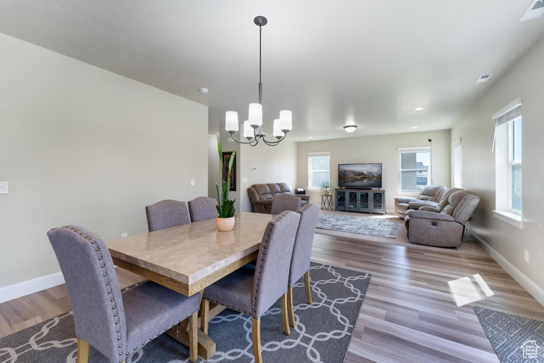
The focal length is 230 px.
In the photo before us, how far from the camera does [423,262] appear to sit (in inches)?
129

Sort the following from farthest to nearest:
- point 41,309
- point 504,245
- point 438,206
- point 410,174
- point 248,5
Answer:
1. point 410,174
2. point 438,206
3. point 504,245
4. point 41,309
5. point 248,5

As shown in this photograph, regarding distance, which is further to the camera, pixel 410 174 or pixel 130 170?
pixel 410 174

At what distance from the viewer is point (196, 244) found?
1601 millimetres

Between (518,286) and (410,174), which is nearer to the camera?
(518,286)

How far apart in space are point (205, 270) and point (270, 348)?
0.91m

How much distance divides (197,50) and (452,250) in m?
4.67

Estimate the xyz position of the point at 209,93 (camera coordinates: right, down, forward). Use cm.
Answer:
(-98, -137, 363)

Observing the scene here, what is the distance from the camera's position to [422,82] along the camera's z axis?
325 centimetres

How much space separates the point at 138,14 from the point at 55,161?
1.81 meters

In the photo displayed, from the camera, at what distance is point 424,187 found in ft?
21.2

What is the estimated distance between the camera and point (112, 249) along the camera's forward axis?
1473mm

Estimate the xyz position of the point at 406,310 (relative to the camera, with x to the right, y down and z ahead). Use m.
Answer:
(1.21, 1.15, 2.09)

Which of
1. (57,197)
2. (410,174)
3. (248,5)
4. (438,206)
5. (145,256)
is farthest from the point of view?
(410,174)

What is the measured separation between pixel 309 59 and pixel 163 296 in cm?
260

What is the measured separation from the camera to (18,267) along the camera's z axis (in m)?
2.30

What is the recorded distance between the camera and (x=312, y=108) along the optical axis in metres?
4.46

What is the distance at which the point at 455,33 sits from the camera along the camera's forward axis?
6.95 ft

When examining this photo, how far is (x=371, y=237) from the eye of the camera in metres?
4.48

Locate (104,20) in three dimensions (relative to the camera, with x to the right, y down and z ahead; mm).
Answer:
(-1412, -1356, 1963)

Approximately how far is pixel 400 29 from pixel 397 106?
2.56 meters

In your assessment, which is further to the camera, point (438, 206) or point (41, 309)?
point (438, 206)

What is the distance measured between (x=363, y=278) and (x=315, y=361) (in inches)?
57.7
